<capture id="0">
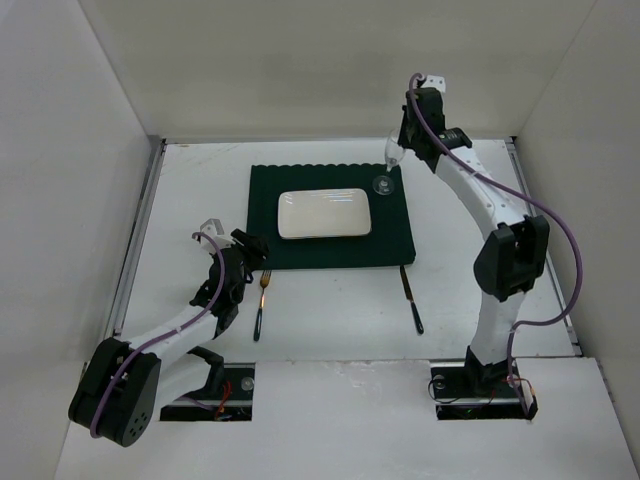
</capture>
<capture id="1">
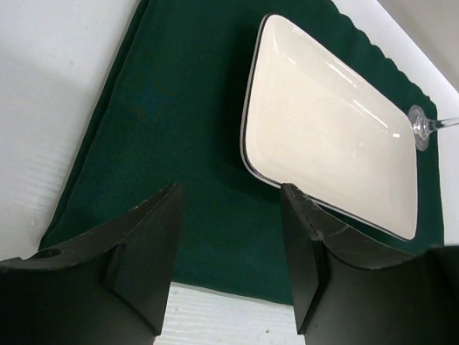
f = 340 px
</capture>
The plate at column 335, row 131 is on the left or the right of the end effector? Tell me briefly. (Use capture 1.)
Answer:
Right.
